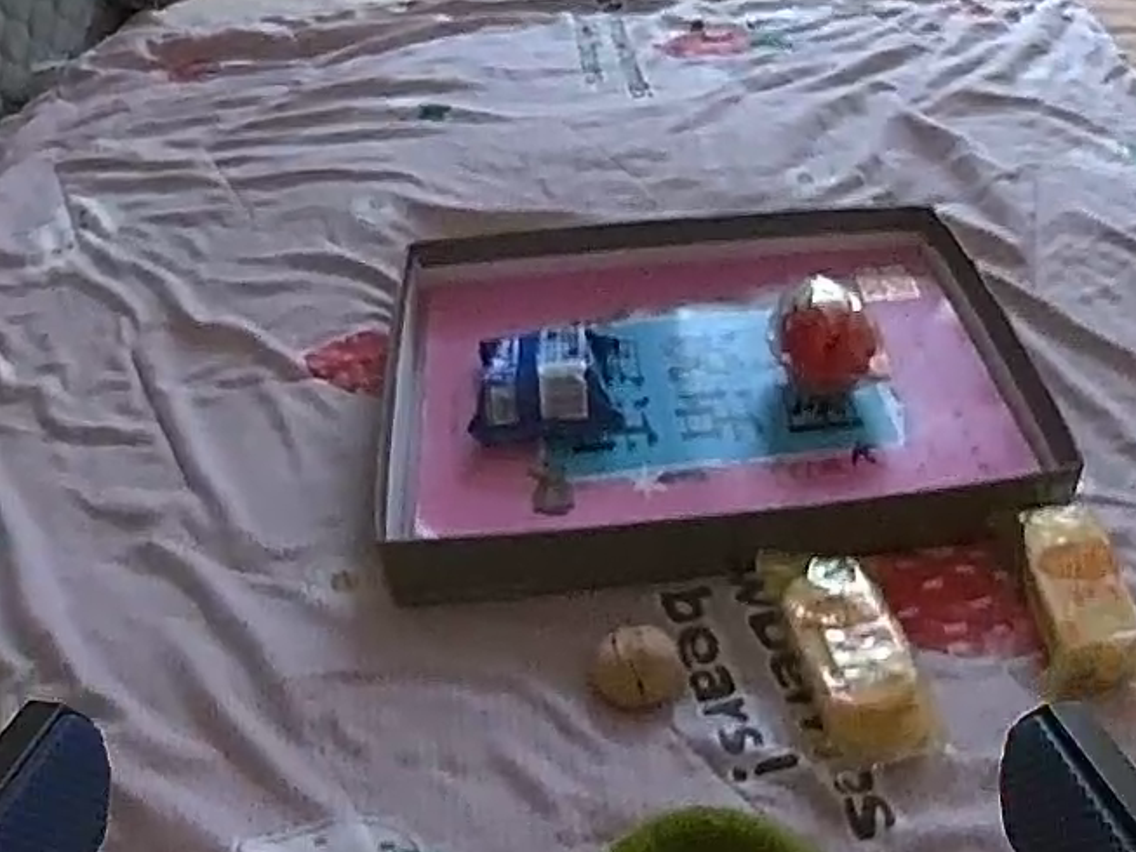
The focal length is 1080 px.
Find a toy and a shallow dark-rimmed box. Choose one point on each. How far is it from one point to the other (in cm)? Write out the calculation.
Toy: at (827, 343), depth: about 48.2 cm
Shallow dark-rimmed box: at (973, 452), depth: about 47.8 cm
Difference in the image plane: about 8.7 cm
Depth difference = 48.2 - 47.8 = 0.4 cm
Straight-line distance = sqrt(difference in the image plane^2 + depth difference^2) = sqrt(8.7^2 + 0.4^2) = 8.7 cm
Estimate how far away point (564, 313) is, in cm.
58.3
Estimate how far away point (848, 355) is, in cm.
47.9
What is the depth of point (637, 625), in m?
0.427
